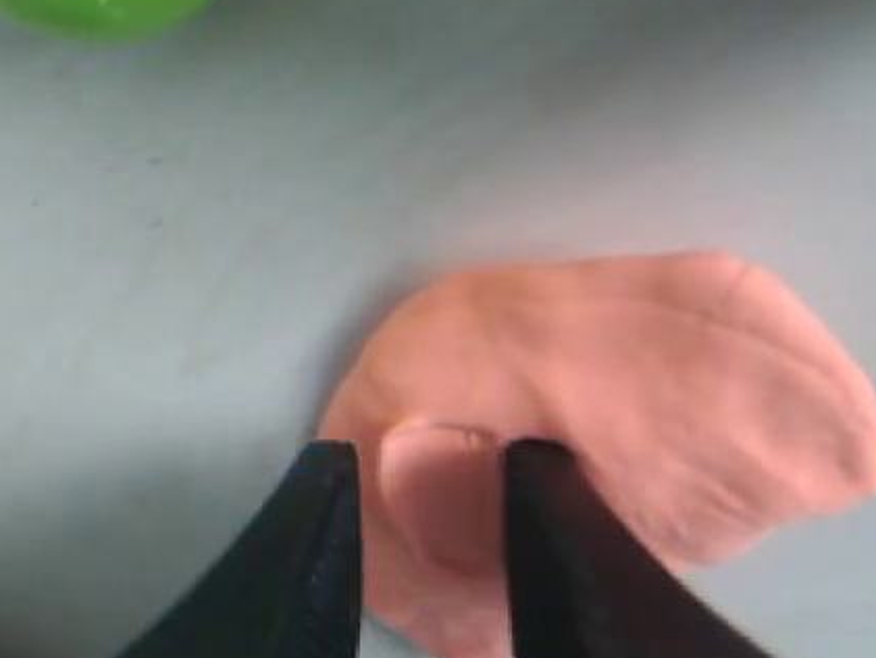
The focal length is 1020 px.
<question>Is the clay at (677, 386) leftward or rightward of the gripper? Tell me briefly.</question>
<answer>In this image, the clay at (677, 386) sits on the gripper's right.</answer>
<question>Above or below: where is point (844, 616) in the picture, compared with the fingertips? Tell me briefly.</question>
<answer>In the picture, point (844, 616) is below the fingertips.</answer>
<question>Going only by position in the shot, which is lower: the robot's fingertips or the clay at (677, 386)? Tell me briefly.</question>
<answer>In the shot, the robot's fingertips appear lower than the clay at (677, 386).</answer>
